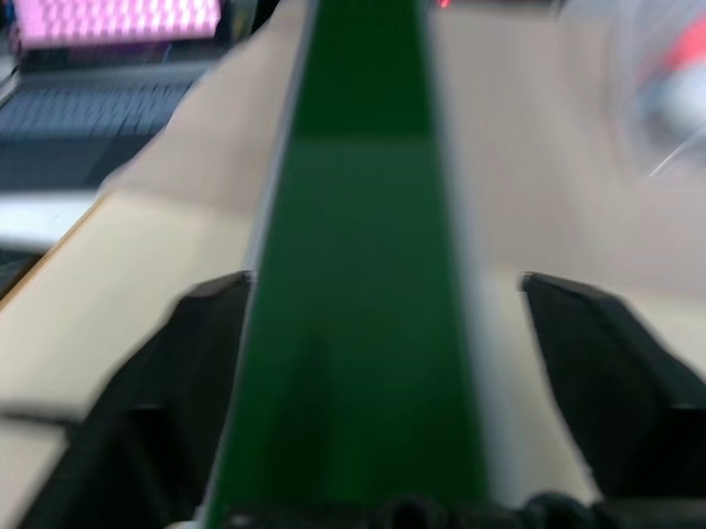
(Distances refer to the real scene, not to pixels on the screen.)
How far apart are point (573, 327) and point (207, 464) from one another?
70 mm

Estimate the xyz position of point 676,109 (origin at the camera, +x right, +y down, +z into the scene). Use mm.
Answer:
(223, -107, 297)

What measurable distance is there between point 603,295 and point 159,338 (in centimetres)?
7.9

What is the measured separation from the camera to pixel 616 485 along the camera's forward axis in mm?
71

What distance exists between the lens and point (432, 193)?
14.7 centimetres

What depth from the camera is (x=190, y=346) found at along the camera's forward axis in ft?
0.228

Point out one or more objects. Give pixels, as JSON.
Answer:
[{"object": "long green conveyor belt", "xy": [364, 276]}]

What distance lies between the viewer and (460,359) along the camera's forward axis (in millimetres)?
114

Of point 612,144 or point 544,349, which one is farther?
point 612,144

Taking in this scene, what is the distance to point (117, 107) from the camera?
1.770 ft

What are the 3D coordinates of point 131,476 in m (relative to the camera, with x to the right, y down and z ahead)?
(-0.031, 0.030, 0.061)

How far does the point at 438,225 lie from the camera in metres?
0.139

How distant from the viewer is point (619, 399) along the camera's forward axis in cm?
7.0

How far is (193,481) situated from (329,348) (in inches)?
2.01

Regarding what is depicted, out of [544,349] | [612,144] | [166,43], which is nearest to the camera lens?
[544,349]

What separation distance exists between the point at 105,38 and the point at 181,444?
69.1 cm

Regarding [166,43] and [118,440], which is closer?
[118,440]

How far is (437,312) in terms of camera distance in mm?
121
